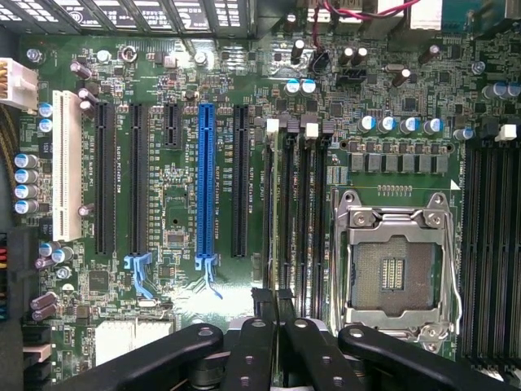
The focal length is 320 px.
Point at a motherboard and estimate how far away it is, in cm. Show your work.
Pixel: (205, 171)
Edges: (17, 209), (462, 198)
Size in pixels = √((462 - 17)² + (209 - 198)²) = 445 px
Physical size ≈ 27.2 cm
Distance from the camera = focal length · physical size / size in pixels = 320 · 27.2 / 445 = 19.6 cm
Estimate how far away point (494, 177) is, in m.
0.198
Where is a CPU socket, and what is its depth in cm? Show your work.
Pixel: (393, 268)
Edges: (329, 269), (455, 272)
Size in pixels = √((455 - 329)² + (272 - 269)²) = 126 px
Physical size ≈ 7.9 cm
Distance from the camera = focal length · physical size / size in pixels = 320 · 7.9 / 126 = 20.1 cm
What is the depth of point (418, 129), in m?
0.198
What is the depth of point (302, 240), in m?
0.199
